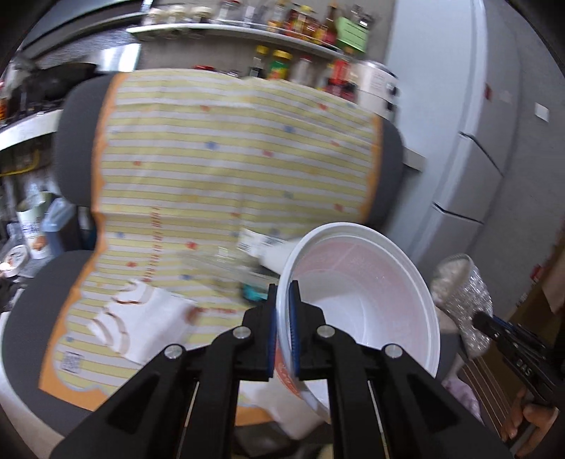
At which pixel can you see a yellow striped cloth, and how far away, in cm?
[226, 170], 34.7 centimetres
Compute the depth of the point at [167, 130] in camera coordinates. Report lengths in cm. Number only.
30.3
